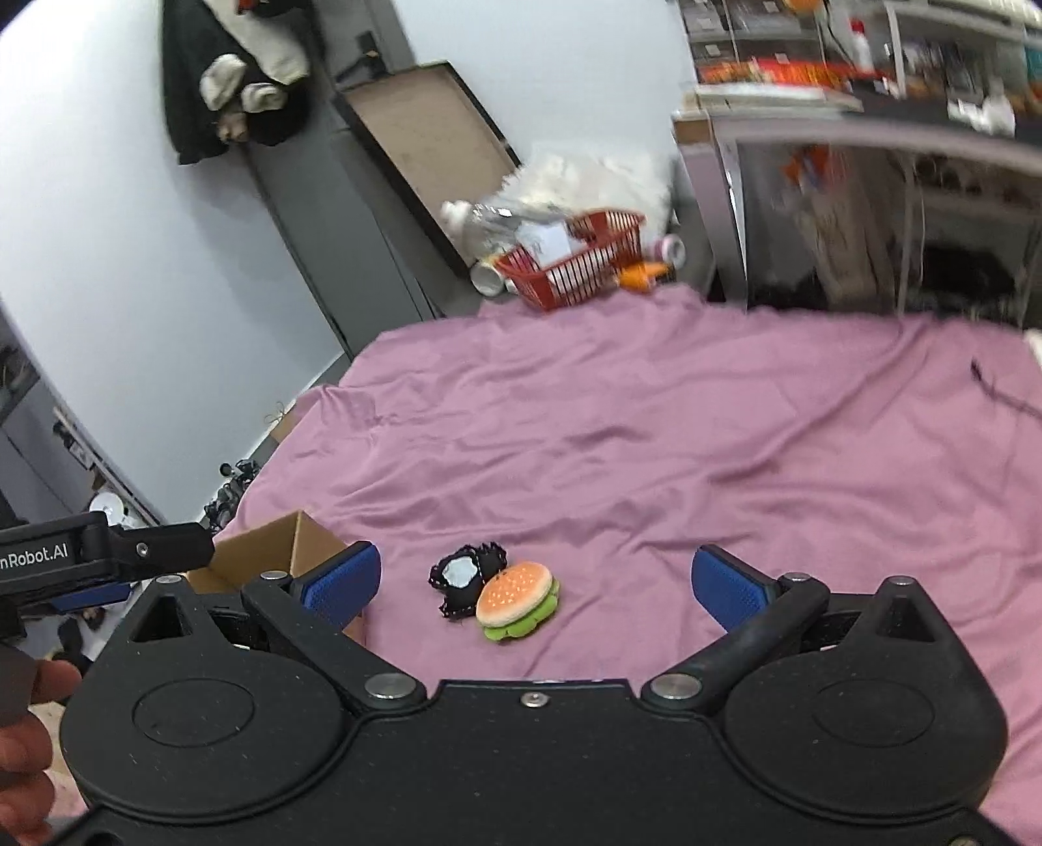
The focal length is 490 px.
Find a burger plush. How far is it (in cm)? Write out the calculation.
Pixel: (519, 597)
Opposite edges: (482, 628), (551, 573)
Size in the image = sqrt((551 - 482)^2 + (628 - 573)^2) = 88 px
Real size: about 5.9 cm
Depth = focal length * real size / size in the image = 490 * 5.9 / 88 = 32.9 cm
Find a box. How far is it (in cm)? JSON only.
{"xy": [277, 547], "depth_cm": 37.3}
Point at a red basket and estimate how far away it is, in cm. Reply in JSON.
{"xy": [555, 292], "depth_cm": 63.5}
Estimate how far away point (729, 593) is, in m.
0.11
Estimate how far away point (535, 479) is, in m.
0.42
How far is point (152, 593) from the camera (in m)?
0.07
